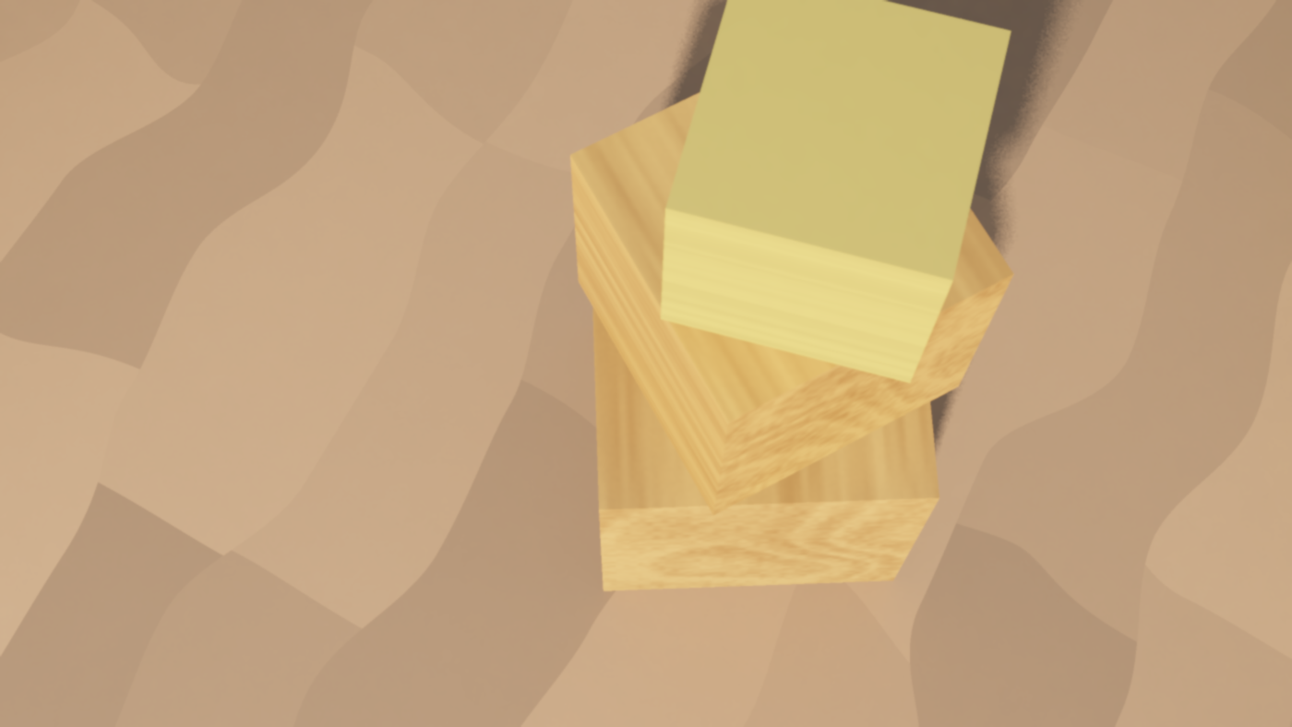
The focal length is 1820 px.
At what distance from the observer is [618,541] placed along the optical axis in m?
0.252

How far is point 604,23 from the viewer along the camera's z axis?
1.030ft

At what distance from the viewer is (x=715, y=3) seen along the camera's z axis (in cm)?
31.6

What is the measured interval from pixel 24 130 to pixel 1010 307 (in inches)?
6.54

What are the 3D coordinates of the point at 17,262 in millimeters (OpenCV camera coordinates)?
(-102, -16, 297)

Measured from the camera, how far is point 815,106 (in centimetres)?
18.3

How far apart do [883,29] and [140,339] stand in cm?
15.3

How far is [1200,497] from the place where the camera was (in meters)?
0.285

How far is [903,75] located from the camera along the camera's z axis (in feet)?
0.606

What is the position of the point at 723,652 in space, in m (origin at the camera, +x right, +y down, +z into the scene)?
(0.012, 0.044, 0.276)

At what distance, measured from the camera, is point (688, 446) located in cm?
23.0

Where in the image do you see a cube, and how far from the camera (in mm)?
[830,178], 180 mm

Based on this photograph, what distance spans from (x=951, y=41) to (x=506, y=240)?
0.414 feet

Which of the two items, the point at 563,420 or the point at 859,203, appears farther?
the point at 563,420

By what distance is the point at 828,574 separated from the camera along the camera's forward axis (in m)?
0.274

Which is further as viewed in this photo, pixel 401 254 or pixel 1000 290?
pixel 401 254

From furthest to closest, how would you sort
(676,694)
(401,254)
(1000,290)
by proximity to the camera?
(401,254)
(676,694)
(1000,290)
